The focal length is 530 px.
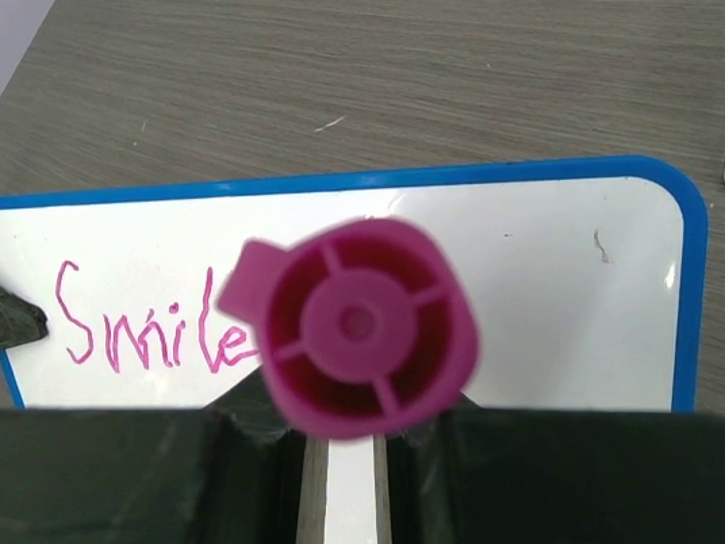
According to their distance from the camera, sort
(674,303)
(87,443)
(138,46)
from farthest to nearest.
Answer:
(138,46)
(674,303)
(87,443)

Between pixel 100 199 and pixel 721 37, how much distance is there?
0.316m

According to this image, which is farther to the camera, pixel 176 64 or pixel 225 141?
pixel 176 64

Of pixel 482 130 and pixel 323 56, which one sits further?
pixel 323 56

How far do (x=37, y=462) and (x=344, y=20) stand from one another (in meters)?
0.407

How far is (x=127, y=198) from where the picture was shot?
202 mm

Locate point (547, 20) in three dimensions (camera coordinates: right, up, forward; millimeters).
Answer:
(113, 154, 319)

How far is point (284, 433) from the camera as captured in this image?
6.2 cm

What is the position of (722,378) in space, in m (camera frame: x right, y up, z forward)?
(0.161, -0.047, 0.236)

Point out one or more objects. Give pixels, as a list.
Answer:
- magenta marker (360, 326)

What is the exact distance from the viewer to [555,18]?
31.8 cm

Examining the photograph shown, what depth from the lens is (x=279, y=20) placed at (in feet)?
1.365

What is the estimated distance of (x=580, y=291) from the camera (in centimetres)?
15.4

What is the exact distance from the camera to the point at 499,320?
165mm

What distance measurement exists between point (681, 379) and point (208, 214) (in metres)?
0.161

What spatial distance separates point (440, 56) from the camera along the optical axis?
34.4 centimetres

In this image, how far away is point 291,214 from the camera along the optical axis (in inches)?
7.08

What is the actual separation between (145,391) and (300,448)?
0.191 metres
